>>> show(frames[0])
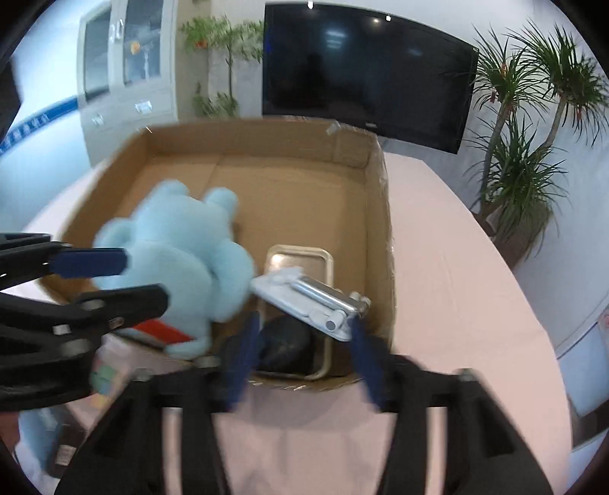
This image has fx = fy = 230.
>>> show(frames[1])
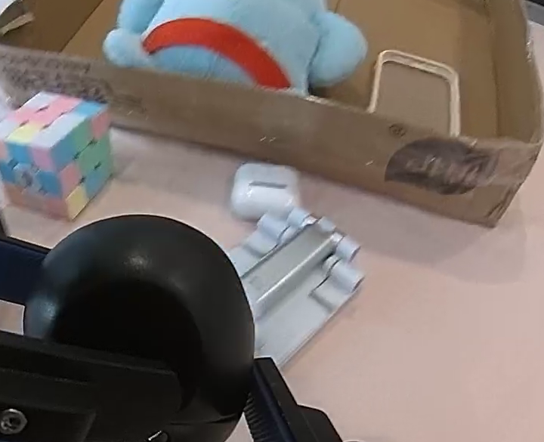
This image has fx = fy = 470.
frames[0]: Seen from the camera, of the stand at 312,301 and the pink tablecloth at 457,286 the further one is the pink tablecloth.
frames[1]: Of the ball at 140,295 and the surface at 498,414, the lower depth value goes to the ball at 140,295.
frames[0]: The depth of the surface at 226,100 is 1098mm.
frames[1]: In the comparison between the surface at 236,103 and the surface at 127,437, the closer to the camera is the surface at 127,437.
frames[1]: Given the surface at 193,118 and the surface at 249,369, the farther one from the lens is the surface at 193,118.
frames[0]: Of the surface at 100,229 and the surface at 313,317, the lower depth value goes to the surface at 313,317.
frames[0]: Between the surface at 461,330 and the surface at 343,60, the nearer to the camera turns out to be the surface at 461,330.
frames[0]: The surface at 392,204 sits 487mm from the camera.
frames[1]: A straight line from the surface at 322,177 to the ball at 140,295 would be 239mm long.
